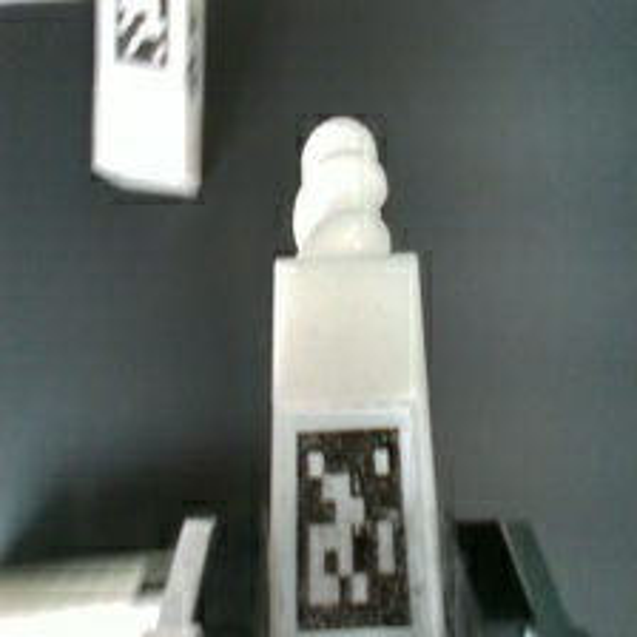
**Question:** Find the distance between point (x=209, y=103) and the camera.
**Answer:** 195 millimeters

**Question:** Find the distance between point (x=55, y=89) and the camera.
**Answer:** 190 millimeters

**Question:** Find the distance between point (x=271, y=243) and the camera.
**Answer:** 198 millimeters

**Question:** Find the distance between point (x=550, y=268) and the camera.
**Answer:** 210 millimeters

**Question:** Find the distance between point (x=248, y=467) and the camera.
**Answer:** 201 millimeters

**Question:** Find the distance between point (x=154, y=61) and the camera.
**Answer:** 164 millimeters

